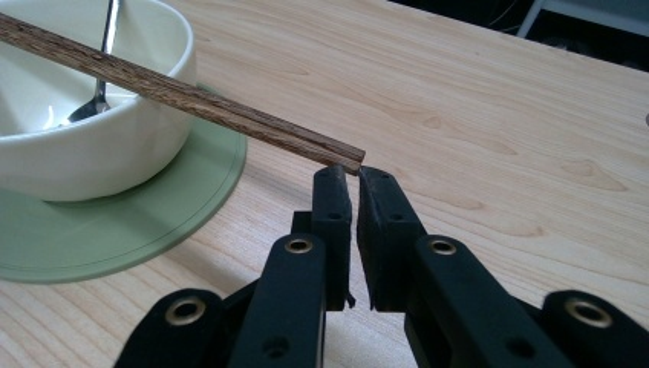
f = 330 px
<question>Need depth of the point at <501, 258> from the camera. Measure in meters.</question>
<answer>About 0.171 meters.</answer>
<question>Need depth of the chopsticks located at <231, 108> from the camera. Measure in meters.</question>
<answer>About 0.107 meters.</answer>
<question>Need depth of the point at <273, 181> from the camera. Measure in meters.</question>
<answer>About 0.193 meters.</answer>
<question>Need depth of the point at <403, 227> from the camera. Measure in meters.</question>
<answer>About 0.075 meters.</answer>
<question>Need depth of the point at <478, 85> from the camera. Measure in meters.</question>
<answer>About 0.271 meters.</answer>
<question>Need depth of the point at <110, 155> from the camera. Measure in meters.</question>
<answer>About 0.132 meters.</answer>
